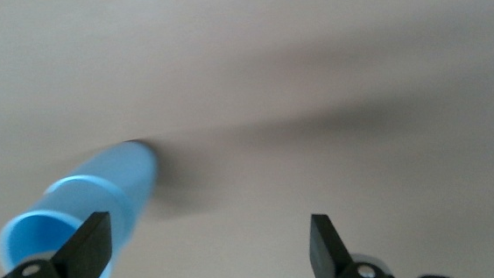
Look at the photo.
**Question:** Looking down the gripper's axis, how far ahead of the tips is the cup at x=86, y=206? Roughly is fine. Reply in plain English.
**Answer:** Along where the gripper points, the separation between its tips and the cup at x=86, y=206 is 84 mm.

**Question:** Left or right of the gripper: the cup at x=86, y=206? Reply in plain English.
**Answer:** The cup at x=86, y=206 is positioned to the gripper's left.

